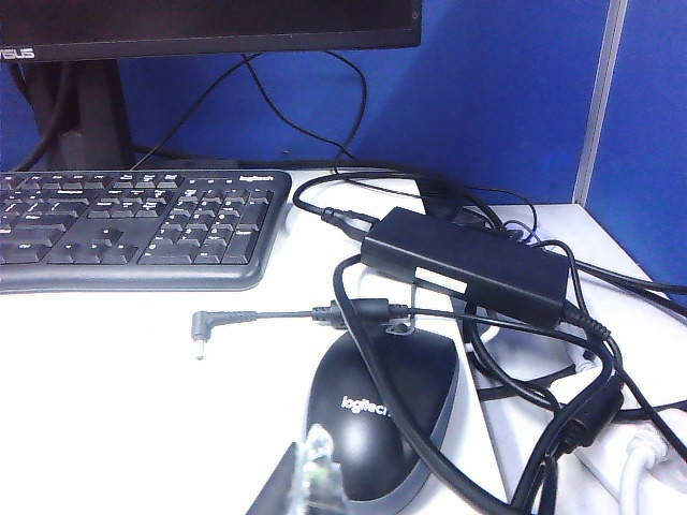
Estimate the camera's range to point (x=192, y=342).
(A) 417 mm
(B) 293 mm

B

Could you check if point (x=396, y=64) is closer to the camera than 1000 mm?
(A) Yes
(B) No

A

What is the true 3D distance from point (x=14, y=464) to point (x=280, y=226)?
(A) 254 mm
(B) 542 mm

A

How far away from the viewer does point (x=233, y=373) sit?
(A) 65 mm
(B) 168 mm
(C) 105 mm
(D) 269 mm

D

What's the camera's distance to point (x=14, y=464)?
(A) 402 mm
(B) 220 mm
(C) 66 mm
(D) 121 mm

B

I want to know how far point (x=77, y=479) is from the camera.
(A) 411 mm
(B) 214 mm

B

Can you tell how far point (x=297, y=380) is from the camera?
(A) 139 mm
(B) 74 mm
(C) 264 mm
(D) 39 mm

C

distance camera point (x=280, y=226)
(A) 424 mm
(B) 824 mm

A

